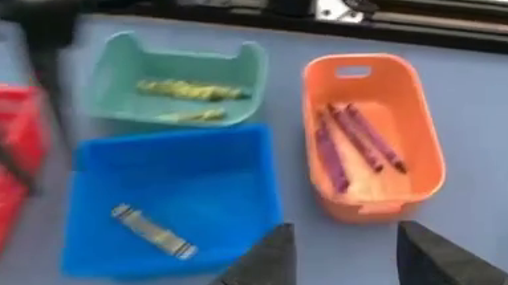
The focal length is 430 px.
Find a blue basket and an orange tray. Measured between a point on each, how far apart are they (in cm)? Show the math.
Blue basket: at (191, 175), depth ≈ 38.5 cm
Orange tray: at (372, 81), depth ≈ 42.2 cm
Gap in the image plane ≈ 19.0 cm
Depth gap = 42.2 - 38.5 = 3.7 cm
Distance = sqrt(gap in the image plane^2 + depth gap^2) = sqrt(19.0^2 + 3.7^2) = 19.4 cm
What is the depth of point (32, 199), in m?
0.376
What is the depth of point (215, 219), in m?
0.371
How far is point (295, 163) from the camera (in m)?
0.408
